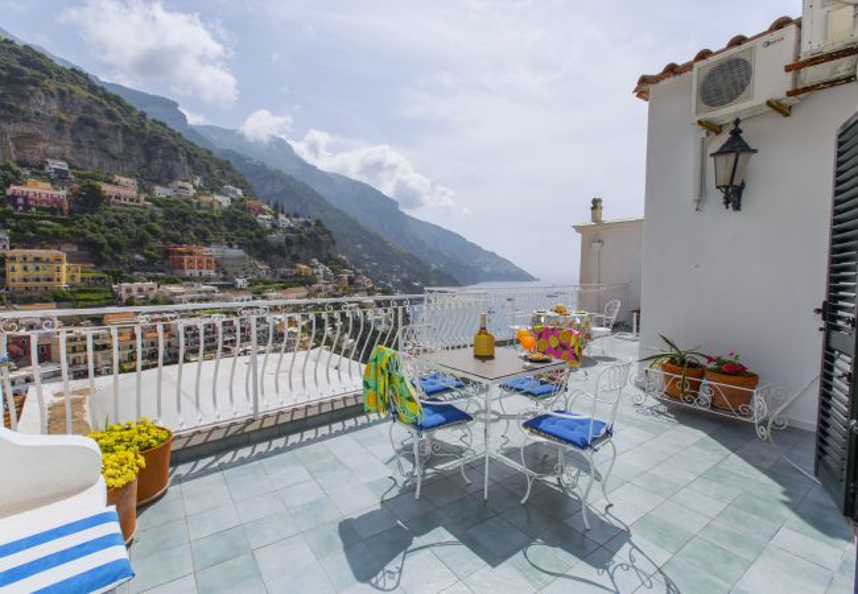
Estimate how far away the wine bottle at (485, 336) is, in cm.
305.3
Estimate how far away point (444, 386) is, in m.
3.266
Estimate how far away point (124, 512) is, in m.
1.997
